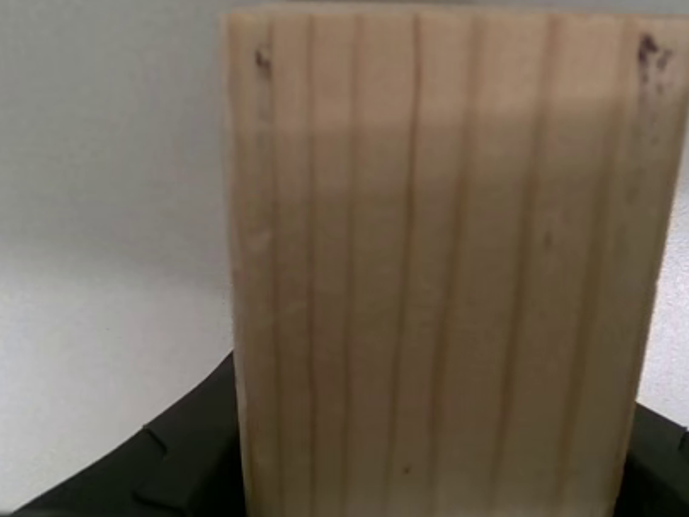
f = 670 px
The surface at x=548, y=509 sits 0.07 m from the camera.
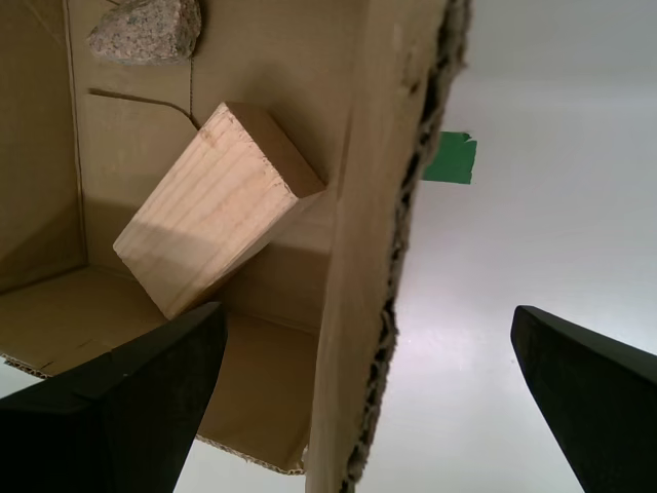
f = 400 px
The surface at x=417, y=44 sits 0.04 m from the camera.
